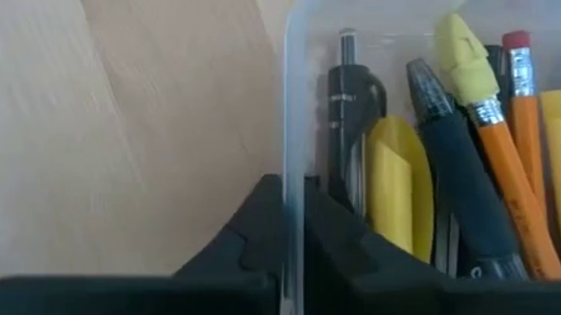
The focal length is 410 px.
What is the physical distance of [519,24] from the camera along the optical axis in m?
0.126

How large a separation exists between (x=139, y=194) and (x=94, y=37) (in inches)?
1.70

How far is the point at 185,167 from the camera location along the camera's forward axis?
106 millimetres

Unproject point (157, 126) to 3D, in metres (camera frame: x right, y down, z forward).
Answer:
(-0.033, -0.008, 0.105)

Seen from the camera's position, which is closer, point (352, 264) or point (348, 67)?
point (352, 264)

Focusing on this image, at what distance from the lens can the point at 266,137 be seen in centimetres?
11.2

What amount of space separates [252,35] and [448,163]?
6.1 centimetres

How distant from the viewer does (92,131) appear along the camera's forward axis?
10.1 centimetres

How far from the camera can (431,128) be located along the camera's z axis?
0.107 m

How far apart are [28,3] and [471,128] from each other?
0.121 m

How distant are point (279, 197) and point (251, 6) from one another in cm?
5.4

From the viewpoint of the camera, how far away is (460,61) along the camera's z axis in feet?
0.371

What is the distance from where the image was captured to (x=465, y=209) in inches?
4.13

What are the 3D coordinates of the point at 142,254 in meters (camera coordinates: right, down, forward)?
(-0.036, 0.025, 0.104)

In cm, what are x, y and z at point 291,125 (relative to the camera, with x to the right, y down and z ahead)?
(0.3, -0.9, 11.4)

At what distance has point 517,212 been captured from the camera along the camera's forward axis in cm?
10.5

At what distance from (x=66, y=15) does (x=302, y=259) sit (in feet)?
0.280

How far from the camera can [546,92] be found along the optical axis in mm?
118

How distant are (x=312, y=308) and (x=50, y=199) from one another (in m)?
0.070
